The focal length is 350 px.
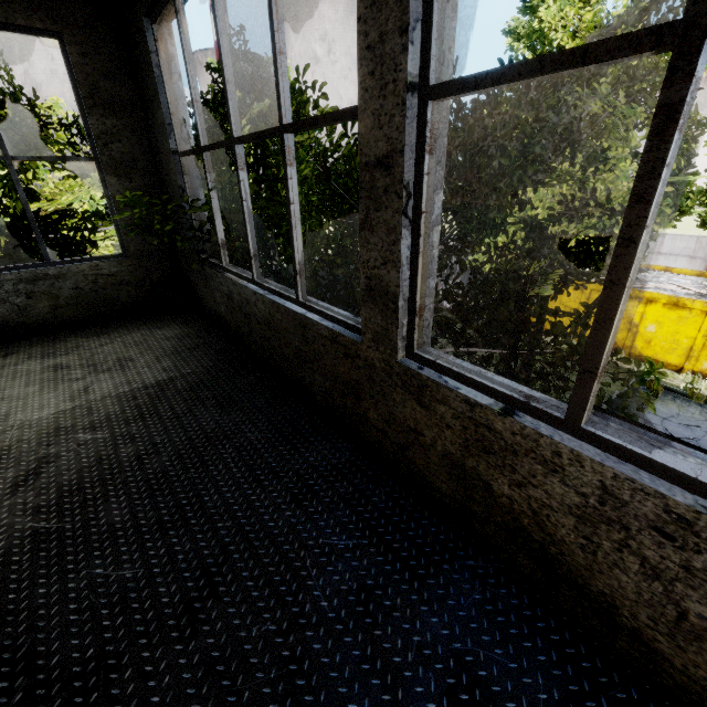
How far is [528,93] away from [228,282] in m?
4.44

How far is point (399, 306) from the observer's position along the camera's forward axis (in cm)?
198

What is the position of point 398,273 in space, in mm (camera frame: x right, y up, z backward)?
(242, 433, -1912)

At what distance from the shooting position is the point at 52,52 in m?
48.6

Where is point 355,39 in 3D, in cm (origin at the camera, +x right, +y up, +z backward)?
(35, 6601, -7425)

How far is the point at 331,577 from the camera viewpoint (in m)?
1.89

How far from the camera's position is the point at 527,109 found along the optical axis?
14.9ft

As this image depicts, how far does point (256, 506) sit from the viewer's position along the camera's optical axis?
2311mm

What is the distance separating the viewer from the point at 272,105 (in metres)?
14.1

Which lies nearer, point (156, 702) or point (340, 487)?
point (156, 702)

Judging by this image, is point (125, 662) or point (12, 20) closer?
point (125, 662)

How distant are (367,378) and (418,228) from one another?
106cm

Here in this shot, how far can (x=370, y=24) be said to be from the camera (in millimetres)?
1597

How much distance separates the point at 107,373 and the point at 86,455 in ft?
4.89

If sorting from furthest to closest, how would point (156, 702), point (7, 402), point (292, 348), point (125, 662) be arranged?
point (7, 402) > point (292, 348) > point (125, 662) > point (156, 702)

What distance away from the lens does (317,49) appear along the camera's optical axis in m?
73.8

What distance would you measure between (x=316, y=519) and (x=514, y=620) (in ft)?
3.77

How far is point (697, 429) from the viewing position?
9734mm

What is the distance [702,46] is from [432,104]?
3.02 feet

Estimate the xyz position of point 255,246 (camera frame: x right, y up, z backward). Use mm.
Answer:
(-992, 1081, -3586)

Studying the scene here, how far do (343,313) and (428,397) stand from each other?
1192mm

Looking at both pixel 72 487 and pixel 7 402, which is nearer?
pixel 72 487

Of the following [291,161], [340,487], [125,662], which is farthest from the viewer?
[291,161]
